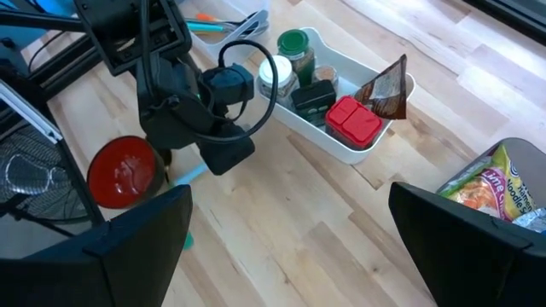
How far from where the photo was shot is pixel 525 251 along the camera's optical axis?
0.06 m

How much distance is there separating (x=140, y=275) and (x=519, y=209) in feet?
1.29

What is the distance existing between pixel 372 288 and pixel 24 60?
2.763 feet

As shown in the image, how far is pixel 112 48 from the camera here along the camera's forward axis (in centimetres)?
25.7

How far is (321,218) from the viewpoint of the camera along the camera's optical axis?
40.3cm

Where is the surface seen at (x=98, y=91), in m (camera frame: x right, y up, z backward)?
(-0.353, 0.124, -0.563)

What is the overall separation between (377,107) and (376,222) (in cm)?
16.0

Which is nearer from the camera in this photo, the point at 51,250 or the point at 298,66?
the point at 51,250

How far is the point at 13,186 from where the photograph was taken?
101.0 cm

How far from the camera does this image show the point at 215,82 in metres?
0.34

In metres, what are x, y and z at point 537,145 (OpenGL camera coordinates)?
(0.373, 0.009, -0.385)

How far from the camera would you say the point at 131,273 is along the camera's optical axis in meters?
0.07

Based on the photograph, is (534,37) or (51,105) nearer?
(534,37)

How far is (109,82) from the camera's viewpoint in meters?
0.57

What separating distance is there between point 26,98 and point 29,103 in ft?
0.10

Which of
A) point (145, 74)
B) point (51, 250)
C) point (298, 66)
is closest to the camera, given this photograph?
point (51, 250)

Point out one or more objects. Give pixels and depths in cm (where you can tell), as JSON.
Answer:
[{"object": "red box", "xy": [354, 121], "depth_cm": 35.3}, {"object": "wooden bench", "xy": [290, 230], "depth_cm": 40.5}, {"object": "white tray", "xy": [374, 147]}, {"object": "red bowl", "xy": [124, 170], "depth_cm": 44.0}]

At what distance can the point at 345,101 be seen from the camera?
363 millimetres
